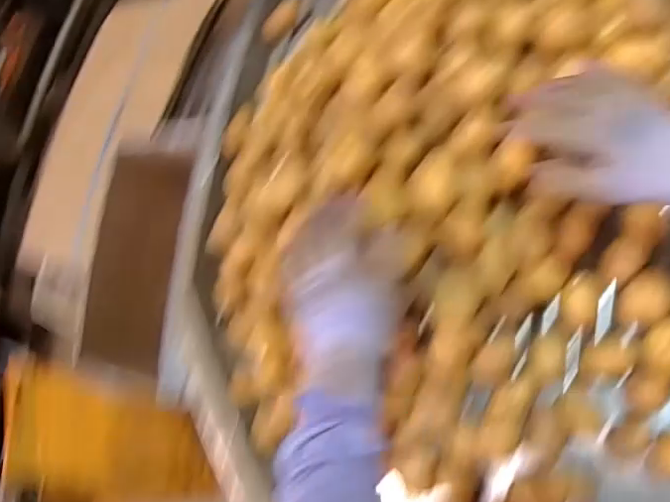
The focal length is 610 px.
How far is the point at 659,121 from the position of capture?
1.267 feet

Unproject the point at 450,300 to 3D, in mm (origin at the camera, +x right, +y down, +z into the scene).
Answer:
(112, 48, 582)

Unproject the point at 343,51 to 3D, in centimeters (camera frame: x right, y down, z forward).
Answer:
(-0.1, -22.6, 68.3)

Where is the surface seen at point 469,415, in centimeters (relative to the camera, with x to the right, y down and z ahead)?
(13.7, 17.5, 62.1)

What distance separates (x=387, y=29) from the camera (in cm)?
65.4

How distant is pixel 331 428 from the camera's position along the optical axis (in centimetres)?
41.8

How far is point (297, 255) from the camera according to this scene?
53.9 cm

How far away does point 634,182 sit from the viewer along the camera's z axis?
15.51 inches

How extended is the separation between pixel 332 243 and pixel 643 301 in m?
0.297

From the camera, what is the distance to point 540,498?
54.5 cm

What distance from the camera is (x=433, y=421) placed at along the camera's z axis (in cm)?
59.8

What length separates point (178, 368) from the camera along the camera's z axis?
0.831 metres

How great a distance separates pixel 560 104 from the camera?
17.60 inches
